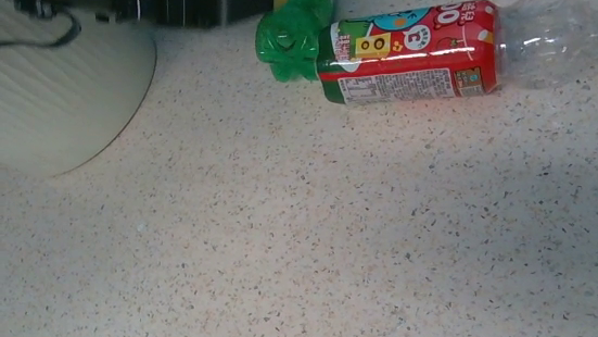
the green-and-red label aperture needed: 2.2 inches
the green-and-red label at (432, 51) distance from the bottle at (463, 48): 0.8 inches
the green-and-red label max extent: 4.7 inches
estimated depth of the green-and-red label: 10.7 inches
